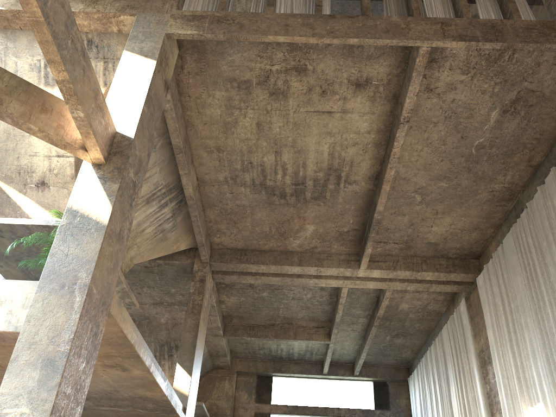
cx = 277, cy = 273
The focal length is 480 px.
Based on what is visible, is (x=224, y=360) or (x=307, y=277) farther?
(x=224, y=360)

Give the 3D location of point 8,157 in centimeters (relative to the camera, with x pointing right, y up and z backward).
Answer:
(-513, 221, -910)

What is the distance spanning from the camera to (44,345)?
5.15 m

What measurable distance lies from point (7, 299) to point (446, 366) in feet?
47.1

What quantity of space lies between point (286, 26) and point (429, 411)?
14.8 metres

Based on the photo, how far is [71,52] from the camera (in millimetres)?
5429

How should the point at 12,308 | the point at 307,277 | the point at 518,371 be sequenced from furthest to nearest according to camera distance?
the point at 307,277
the point at 518,371
the point at 12,308

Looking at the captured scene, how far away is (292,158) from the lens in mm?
11290

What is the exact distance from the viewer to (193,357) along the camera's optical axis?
1281 centimetres

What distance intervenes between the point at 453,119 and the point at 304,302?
887cm

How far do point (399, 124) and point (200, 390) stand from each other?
51.9ft

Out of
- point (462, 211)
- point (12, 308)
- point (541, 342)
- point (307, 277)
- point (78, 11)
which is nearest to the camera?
point (12, 308)

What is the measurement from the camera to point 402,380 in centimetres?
2202

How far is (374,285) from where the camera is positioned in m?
15.0

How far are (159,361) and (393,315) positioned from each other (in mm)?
9161

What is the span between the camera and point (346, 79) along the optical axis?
9.41 m

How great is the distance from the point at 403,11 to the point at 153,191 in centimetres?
670

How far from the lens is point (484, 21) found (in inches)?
328

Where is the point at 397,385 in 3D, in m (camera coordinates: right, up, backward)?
(5.53, -5.20, -22.13)

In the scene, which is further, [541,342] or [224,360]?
[224,360]

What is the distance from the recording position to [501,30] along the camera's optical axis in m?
8.20

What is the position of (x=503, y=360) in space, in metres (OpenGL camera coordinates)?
(5.68, -2.22, -12.05)

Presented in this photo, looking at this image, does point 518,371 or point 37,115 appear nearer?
point 37,115
